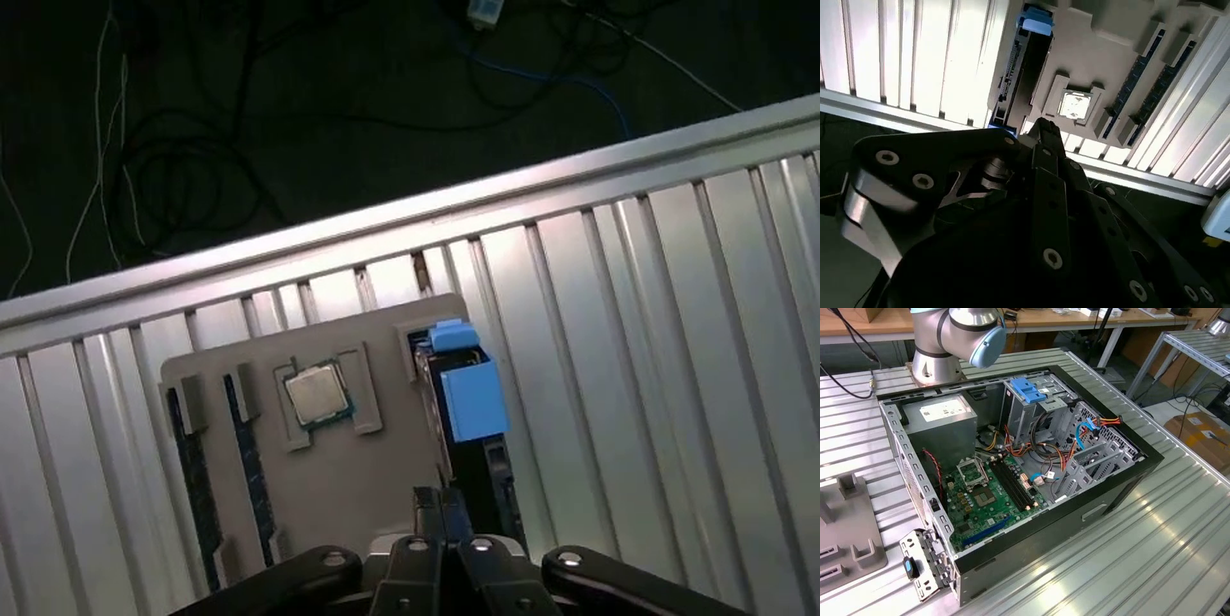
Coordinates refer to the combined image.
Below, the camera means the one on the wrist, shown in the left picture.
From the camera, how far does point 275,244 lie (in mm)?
343

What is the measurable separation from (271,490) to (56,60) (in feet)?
4.44

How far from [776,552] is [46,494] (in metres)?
0.50

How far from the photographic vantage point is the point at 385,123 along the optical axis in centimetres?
116.1

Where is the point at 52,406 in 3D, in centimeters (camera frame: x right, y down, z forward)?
(-24.5, 6.2, 34.3)

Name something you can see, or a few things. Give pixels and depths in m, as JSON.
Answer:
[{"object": "grey plastic fixture tray", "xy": [335, 474], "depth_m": 0.334}]

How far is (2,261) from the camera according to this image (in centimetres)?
120.2

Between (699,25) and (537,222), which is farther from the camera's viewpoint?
(699,25)

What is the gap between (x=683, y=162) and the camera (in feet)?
1.13

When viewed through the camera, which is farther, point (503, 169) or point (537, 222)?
point (503, 169)

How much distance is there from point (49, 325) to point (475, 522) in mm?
322

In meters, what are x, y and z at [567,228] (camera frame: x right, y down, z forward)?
(0.107, -0.058, 0.345)

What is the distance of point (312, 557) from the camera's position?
0.345ft

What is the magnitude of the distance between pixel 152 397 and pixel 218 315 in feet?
0.24

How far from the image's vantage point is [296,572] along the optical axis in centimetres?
10.0

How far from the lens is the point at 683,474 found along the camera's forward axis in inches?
13.46

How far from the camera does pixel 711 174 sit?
34.4 cm
